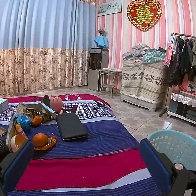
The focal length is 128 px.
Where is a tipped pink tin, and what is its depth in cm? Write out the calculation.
Location: (53, 102)
Edges: (44, 95), (62, 109)
Apparent span = sqrt((62 - 44)^2 + (109 - 95)^2) = 23 px
Actual span: about 9.5 cm
Depth = focal length * actual span / apparent span = 128 * 9.5 / 23 = 52.9 cm
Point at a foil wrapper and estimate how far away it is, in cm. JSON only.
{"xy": [50, 143], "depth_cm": 32.9}
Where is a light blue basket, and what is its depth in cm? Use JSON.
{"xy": [176, 150], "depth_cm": 40.5}
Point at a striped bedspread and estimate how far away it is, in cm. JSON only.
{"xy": [85, 173], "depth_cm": 24.9}
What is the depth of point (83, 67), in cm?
313.8
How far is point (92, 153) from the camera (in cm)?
31.1
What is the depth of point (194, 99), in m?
1.432
